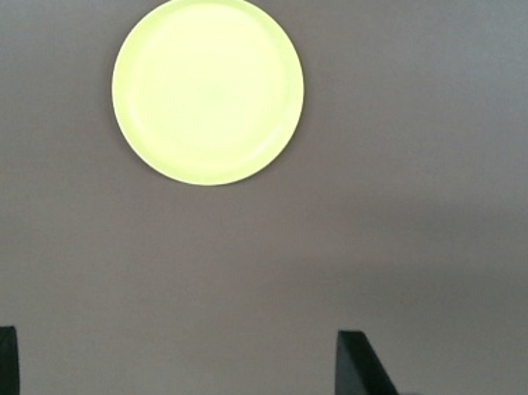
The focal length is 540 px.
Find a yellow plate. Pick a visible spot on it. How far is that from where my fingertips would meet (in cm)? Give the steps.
Where the fingertips would meet: at (183, 344), depth ≈ 16.4 cm
Yellow plate: at (207, 74), depth ≈ 53.2 cm
Forward = object depth - fingertip depth = 53.2 - 16.4 = 36.8 cm
Right of the fingertips ≈ 0.0 cm
Down from the fingertips ≈ -13.1 cm
Straight-line distance = √(forward² + right² + down²) = √(36.8² + 0.0² + (-13.1)²) = 39.1 cm
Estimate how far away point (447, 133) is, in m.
0.55
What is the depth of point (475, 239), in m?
0.56
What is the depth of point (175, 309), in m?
0.57
